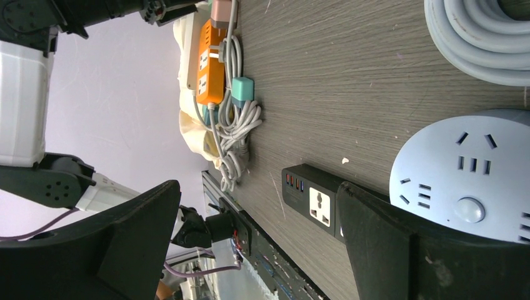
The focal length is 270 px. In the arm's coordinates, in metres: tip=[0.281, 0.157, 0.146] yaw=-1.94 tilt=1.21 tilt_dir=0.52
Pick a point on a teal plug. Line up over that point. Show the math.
Teal plug: at (242, 82)
Where the gripper would land: (390, 162)
Offset right in the picture ≈ -0.296 m
Offset up in the picture ≈ 0.058 m
Picture right, in the arm's axes = (cos(yaw), sin(yaw)) = (cos(-1.94), sin(-1.94)) = (-0.361, -0.933)
Picture up, in the arm's axes = (-sin(yaw), cos(yaw)) = (0.933, -0.361)
Move = offset right * picture right + offset up * picture up = -0.296 * (-0.361, -0.933) + 0.058 * (0.933, -0.361) = (0.161, 0.255) m
Target = tip + move = (0.281, 0.157) + (0.161, 0.255) = (0.442, 0.412) m
Distance to move = sqrt(0.161^2 + 0.255^2) = 0.302 m
Already lined up (within 0.02 m)? 0.302 >= 0.02, so no
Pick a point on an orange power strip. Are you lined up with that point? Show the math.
Orange power strip: at (210, 74)
Where the gripper would land: (390, 162)
Offset right in the picture ≈ -0.374 m
Offset up in the picture ≈ 0.073 m
Picture right, in the arm's axes = (cos(yaw), sin(yaw)) = (cos(-1.94), sin(-1.94)) = (-0.361, -0.933)
Picture up, in the arm's axes = (-sin(yaw), cos(yaw)) = (0.933, -0.361)
Move = offset right * picture right + offset up * picture up = -0.374 * (-0.361, -0.933) + 0.073 * (0.933, -0.361) = (0.203, 0.323) m
Target = tip + move = (0.281, 0.157) + (0.203, 0.323) = (0.484, 0.480) m
Distance to move = sqrt(0.203^2 + 0.323^2) = 0.381 m
Lined up (within 0.02 m)? 0.381 >= 0.02, so no
